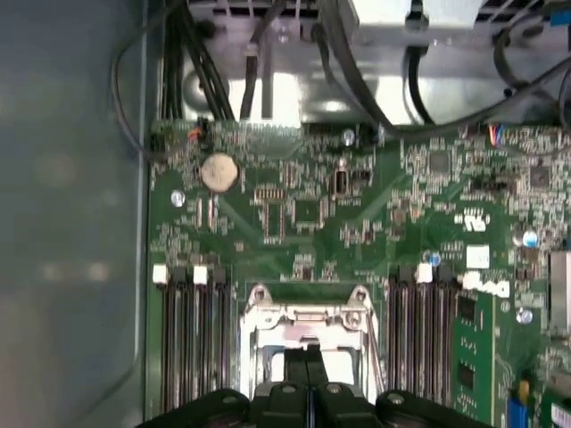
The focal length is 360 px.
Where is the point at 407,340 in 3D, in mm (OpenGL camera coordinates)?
(68, -67, -193)

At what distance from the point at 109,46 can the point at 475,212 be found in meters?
0.204

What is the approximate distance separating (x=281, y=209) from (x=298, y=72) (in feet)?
0.280

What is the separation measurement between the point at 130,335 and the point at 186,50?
0.167m

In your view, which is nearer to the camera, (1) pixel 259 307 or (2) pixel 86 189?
(2) pixel 86 189

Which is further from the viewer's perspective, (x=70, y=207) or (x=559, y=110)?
(x=559, y=110)

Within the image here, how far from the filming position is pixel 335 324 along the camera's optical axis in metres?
0.190

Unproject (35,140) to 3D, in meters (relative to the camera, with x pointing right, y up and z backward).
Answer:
(-0.078, 0.024, -0.110)

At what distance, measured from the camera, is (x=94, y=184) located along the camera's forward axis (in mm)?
146

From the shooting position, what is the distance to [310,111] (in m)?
0.213

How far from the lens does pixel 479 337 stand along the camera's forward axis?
17.1cm

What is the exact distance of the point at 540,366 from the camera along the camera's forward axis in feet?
0.645

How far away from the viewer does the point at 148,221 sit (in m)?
0.198

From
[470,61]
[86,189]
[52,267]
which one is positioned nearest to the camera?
[52,267]

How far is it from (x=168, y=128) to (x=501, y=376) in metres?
0.233

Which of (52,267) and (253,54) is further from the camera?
(253,54)

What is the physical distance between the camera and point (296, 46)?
0.214 m

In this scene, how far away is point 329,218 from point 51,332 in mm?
136

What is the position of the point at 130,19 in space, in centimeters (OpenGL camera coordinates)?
(-7.7, 9.9, -17.5)

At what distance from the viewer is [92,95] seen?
0.142 m

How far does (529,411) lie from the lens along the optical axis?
0.599ft

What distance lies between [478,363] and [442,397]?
34mm

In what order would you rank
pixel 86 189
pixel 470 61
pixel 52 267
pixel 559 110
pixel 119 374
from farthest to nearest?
pixel 470 61 > pixel 559 110 > pixel 119 374 > pixel 86 189 > pixel 52 267
